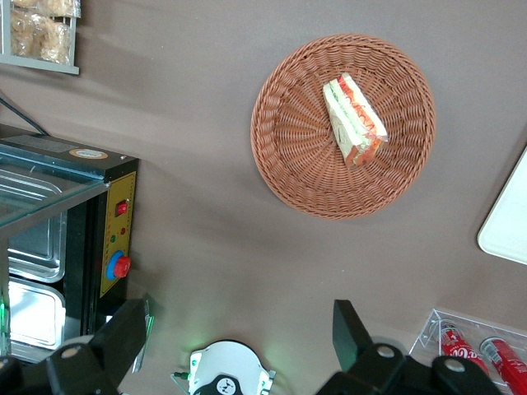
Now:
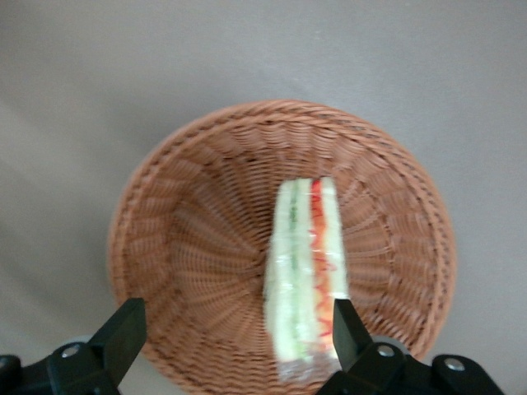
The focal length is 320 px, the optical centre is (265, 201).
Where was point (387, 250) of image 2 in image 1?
[393, 97]
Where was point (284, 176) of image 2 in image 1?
[322, 83]
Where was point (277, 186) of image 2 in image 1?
[321, 89]
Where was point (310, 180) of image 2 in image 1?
[336, 79]
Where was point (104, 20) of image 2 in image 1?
[202, 51]
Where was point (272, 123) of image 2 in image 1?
[307, 56]
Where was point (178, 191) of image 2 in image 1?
[273, 116]
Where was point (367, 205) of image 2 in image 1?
[372, 78]
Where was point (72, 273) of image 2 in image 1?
[232, 193]
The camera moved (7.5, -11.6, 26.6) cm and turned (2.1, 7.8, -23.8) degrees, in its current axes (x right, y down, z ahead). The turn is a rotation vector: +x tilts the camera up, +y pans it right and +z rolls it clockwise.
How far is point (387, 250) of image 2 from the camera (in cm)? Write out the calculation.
Match in image 1: (393, 97)
Lens distortion: small
With the camera's turn undone = (393, 97) rotated by (-2.1, -7.8, 23.8) degrees = (372, 162)
Shift in y = 162 − 250 = -88 px
Pixels from centre = 162 − 201 = -39 px
Depth = (focal length × move down − pixels from centre × move ahead) / shift = (320 × (-11.6) − (-39) × 26.6) / (-88) = (-3712 − (-1037.4)) / (-88) = -2674.6 / (-88) = 30.4 cm
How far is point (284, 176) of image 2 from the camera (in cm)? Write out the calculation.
Match in image 1: (322, 83)
Lens distortion: small
With the camera's turn undone = (322, 83) rotated by (-2.1, -7.8, 23.8) degrees = (317, 121)
Shift in y = 121 − 176 = -55 px
Pixels from centre = 121 − 201 = -80 px
Depth = (focal length × move down − pixels from centre × move ahead) / shift = (320 × (-11.6) − (-80) × 26.6) / (-55) = (-3712 − (-2128)) / (-55) = -1584 / (-55) = 28.8 cm
